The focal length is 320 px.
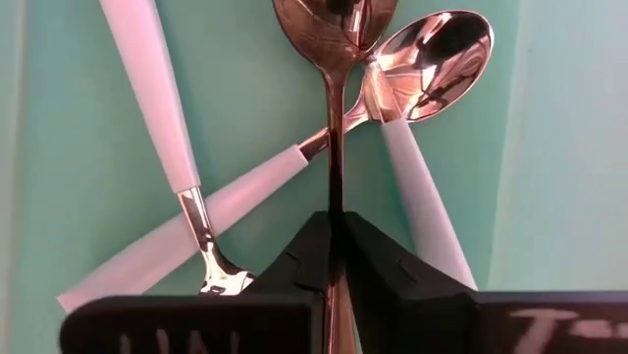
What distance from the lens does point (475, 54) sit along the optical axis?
0.094 m

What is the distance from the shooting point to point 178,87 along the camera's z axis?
9.1 cm

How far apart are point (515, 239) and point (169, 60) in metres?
0.118

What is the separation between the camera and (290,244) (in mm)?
81

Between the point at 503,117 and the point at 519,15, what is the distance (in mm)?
31

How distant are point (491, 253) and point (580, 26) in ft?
0.243

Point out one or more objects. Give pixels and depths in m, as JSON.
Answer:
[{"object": "all-silver spoon", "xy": [334, 39], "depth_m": 0.088}]

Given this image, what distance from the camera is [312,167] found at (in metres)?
0.093

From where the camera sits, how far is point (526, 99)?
0.098 m

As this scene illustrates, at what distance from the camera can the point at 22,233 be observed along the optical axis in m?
0.094

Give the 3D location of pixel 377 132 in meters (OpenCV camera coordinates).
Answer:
(0.019, -0.013, 0.094)

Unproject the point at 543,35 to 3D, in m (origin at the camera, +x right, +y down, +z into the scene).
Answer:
(0.070, -0.042, 0.096)

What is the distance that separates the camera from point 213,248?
92mm

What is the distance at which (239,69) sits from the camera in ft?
0.299

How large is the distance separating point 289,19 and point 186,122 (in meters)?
0.041
